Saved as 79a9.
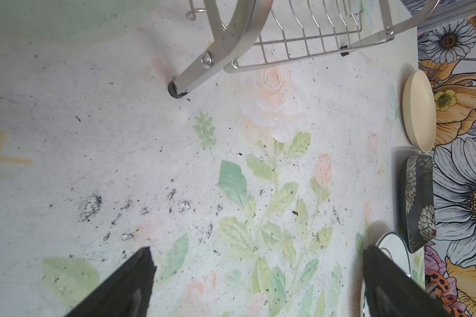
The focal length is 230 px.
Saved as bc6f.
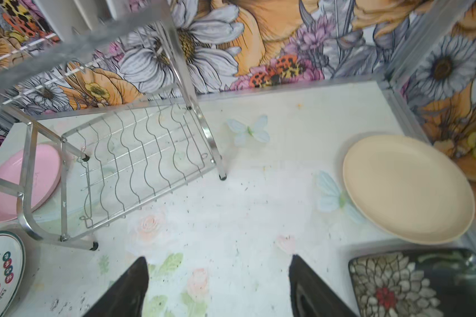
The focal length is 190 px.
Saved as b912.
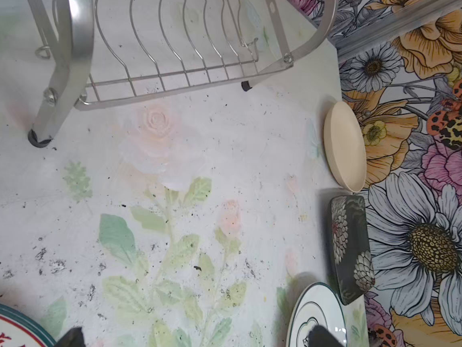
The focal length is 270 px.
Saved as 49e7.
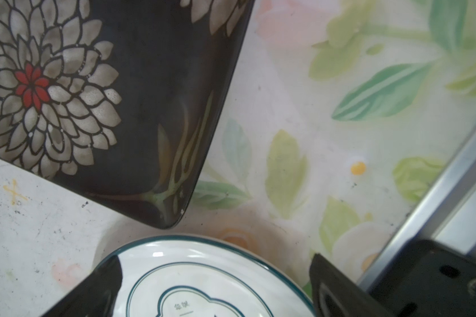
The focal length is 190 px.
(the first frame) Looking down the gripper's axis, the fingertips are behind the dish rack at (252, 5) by 5.3 cm.
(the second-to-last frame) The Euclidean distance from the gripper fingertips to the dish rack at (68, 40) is 13.0 cm.
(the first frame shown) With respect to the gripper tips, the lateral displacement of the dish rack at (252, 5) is 0.2 cm to the left.
